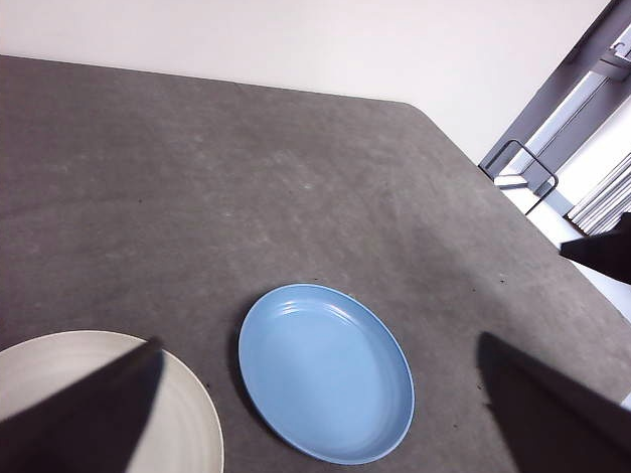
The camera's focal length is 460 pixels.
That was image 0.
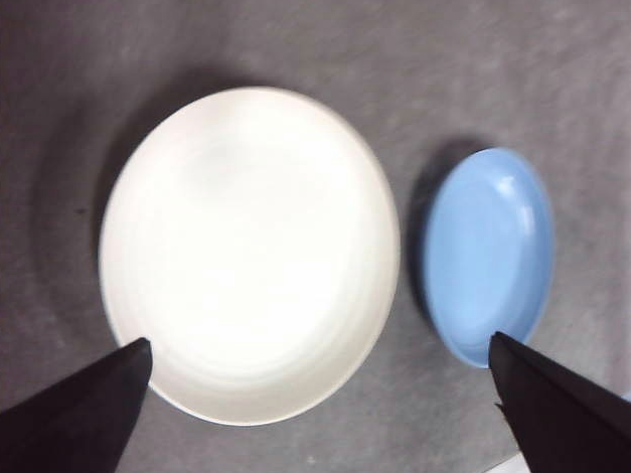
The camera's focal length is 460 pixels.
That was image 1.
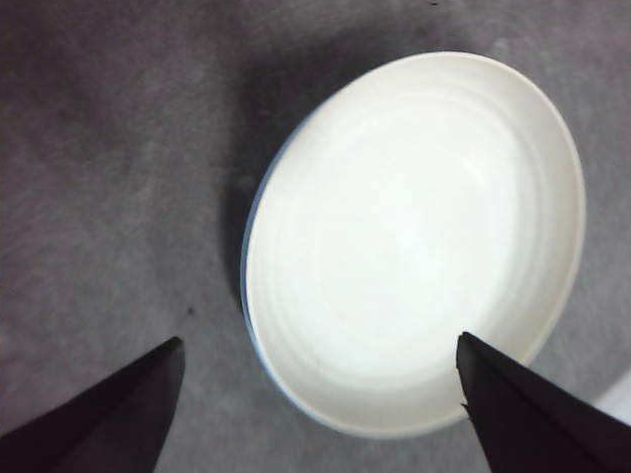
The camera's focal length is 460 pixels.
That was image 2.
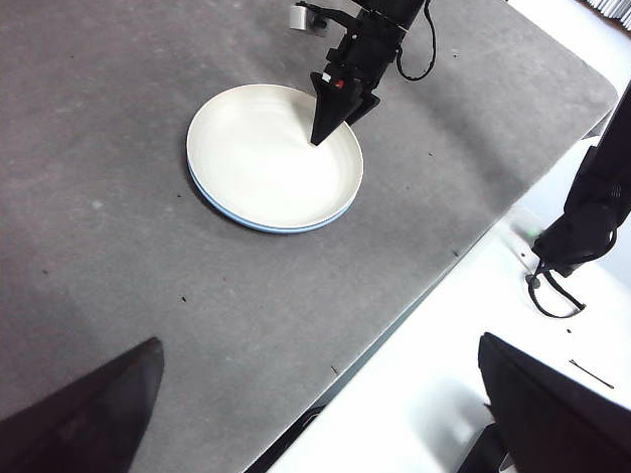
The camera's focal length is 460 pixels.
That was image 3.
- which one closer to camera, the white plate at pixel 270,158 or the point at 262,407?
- the point at 262,407
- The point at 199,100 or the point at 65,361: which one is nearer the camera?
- the point at 65,361
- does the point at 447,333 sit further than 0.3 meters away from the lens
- yep
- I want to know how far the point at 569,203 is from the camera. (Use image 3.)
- approximately 0.52 meters
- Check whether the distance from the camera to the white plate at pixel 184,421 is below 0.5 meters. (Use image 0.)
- yep
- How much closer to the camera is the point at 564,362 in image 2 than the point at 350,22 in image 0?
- 0.54 meters
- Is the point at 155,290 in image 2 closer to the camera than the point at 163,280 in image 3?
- yep
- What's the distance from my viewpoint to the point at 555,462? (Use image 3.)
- approximately 0.09 meters
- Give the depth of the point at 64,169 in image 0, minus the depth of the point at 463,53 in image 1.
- 0.11 meters
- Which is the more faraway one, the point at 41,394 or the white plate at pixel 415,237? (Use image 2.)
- the white plate at pixel 415,237
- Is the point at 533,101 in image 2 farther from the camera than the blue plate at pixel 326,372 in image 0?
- nope
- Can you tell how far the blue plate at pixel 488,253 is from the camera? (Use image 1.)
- approximately 0.44 meters
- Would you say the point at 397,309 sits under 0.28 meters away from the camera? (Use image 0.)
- nope
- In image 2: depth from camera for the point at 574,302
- approximately 0.34 meters
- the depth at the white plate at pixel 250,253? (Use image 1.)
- approximately 0.30 meters
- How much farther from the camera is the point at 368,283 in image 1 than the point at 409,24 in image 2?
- 0.10 meters
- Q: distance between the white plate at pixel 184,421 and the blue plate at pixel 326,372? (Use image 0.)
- approximately 0.15 meters
